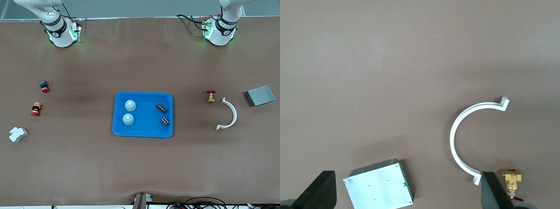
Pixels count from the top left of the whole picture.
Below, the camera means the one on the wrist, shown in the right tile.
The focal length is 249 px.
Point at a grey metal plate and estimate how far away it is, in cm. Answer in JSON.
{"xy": [380, 188], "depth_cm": 53.4}
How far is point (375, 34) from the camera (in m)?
0.53
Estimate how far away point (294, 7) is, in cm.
53.4
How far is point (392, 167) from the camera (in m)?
0.53
